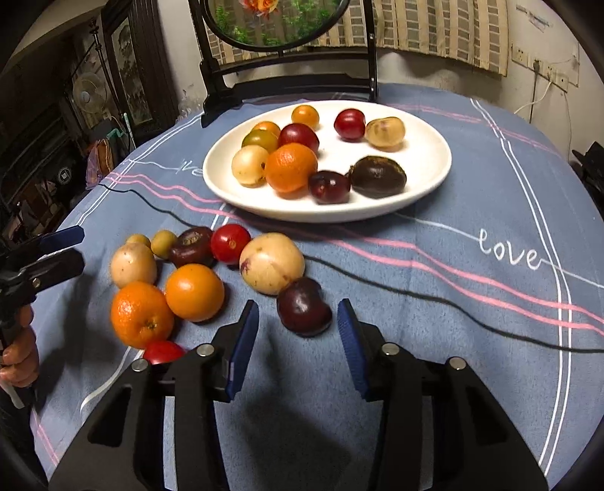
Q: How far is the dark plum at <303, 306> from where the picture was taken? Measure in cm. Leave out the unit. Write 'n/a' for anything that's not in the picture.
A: 11.8
